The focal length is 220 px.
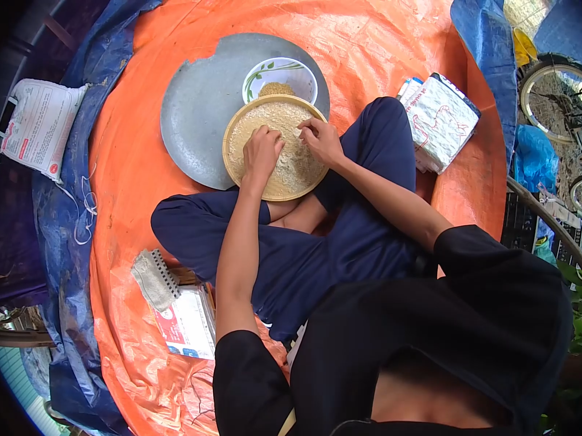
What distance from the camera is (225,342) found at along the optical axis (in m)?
0.27

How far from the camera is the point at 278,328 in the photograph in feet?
1.28

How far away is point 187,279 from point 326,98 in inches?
26.09

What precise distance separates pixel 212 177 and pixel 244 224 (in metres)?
0.25

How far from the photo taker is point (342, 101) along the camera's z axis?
23.61 inches

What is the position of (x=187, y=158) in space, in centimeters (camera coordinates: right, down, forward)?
(-29.8, -16.8, 57.7)

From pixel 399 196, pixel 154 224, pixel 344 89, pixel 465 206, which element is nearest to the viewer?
pixel 399 196

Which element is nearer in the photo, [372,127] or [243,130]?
[372,127]

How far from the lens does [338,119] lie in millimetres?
605

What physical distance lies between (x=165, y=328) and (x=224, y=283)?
444 millimetres

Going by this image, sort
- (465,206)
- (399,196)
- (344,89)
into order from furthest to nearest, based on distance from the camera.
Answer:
(344,89) > (465,206) > (399,196)

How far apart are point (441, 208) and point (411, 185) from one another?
0.19m

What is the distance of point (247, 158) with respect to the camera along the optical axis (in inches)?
18.35

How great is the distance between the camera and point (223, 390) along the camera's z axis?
0.19m

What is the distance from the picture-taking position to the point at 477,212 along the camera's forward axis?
1.602ft

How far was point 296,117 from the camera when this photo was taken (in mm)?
529

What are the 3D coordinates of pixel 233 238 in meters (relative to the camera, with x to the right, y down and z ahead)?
(-0.106, 0.038, 0.405)

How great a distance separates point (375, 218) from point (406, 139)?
0.706 ft

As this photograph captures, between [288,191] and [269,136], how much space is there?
0.488 ft

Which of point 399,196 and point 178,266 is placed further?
point 178,266

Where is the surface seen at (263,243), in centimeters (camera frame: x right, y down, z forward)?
(-5.5, 5.2, 44.3)

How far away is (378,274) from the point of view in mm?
360

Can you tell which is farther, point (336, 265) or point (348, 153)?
point (348, 153)
